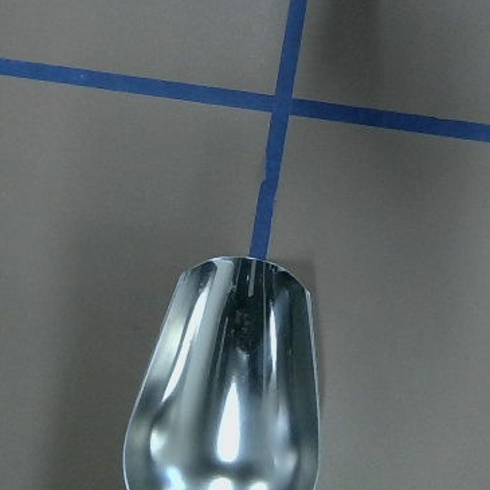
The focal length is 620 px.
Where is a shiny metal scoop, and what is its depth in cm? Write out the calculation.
Position in the image: (220, 445)
Edge pixels: (138, 394), (317, 394)
Span in the image = 317 - 138 = 179 px
Actual span ~ 9.5 cm
Distance from the camera = focal length * actual span / span in the image = 620 * 9.5 / 179 = 32.9 cm
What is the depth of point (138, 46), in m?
0.363
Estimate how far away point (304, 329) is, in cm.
33.7
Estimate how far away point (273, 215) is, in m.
0.352
